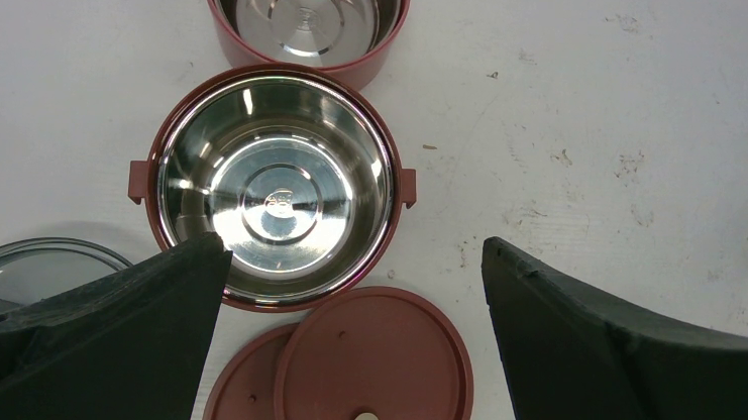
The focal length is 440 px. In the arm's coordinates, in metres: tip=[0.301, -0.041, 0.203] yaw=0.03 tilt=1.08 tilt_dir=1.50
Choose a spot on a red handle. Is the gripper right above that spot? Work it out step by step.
Red handle: pixel (138, 167)
Spot straight below the gripper: (314, 260)
Offset right in the image ≈ -0.103 m
Offset up in the image ≈ 0.045 m
Image right, in the arm's axes = (cos(yaw), sin(yaw)) = (cos(0.03), sin(0.03)) = (1.000, 0.030)
Image up, in the arm's axes = (-sin(yaw), cos(yaw)) = (-0.030, 1.000)
Move = offset right · image right + offset up · image up = -0.103 · (1.000, 0.030) + 0.045 · (-0.030, 1.000) = (-0.104, 0.042) m
New position = tip + move = (0.301, -0.041) + (-0.104, 0.042) = (0.197, 0.001) m
Length of the move = √((-0.104)² + 0.042²) = 0.112 m
Lined up (within 0.02 m)? 0.112 ≥ 0.02, so no
